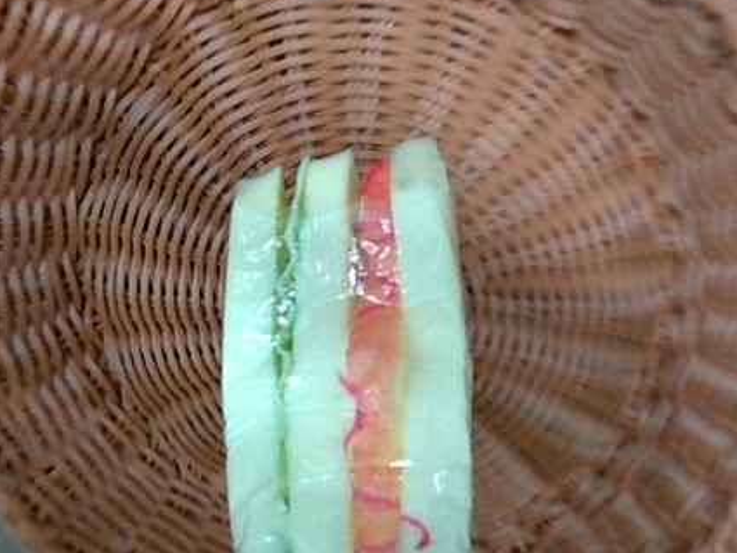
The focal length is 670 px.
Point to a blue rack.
I don't see any blue rack in this image.
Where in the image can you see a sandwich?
(354, 413)
